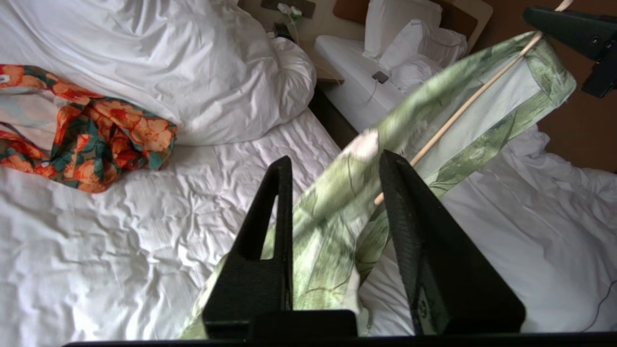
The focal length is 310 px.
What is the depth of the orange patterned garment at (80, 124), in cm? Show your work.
Physical size ≈ 21.5 cm
Edge pixels: (62, 183), (91, 91)
Size in the image = √((91 - 62)² + (183 - 91)²) = 96 px
Depth = focal length · physical size / size in the image = 310 · 21.5 / 96 = 69.4 cm
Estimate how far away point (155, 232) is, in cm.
65.5
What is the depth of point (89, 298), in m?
0.523
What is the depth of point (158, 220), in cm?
67.4
